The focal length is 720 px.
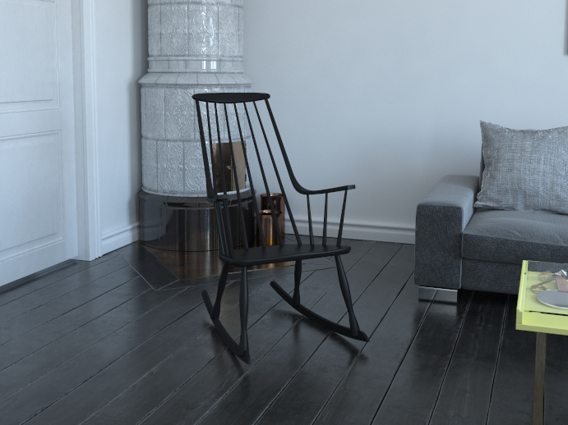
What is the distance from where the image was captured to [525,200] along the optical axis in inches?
146

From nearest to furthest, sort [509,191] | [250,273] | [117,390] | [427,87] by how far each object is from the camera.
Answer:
1. [117,390]
2. [509,191]
3. [250,273]
4. [427,87]

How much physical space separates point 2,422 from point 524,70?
335 centimetres

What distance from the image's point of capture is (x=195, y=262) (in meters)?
4.24

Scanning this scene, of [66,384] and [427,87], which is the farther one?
[427,87]

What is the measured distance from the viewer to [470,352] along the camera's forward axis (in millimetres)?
2920

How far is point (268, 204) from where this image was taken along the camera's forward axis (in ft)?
15.6

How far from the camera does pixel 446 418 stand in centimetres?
239

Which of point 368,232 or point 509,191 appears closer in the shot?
point 509,191

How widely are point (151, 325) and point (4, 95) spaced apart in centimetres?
139

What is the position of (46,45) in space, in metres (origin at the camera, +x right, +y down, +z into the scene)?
(-1.27, -0.90, 3.85)

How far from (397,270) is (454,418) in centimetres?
173

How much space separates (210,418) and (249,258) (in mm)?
633

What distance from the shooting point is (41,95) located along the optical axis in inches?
152

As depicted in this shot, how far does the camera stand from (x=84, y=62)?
4.05 meters

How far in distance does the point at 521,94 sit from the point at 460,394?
2.34 m

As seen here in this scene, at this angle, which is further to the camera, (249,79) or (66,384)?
(249,79)

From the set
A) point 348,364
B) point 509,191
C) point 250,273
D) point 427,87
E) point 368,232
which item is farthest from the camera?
point 368,232

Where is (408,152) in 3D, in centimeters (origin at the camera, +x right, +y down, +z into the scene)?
(79, -39, 459)

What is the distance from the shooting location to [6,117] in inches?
143

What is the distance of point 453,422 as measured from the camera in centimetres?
236

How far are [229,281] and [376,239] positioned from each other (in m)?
1.25

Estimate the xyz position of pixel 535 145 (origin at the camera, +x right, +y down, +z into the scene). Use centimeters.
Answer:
(132, -35, 374)
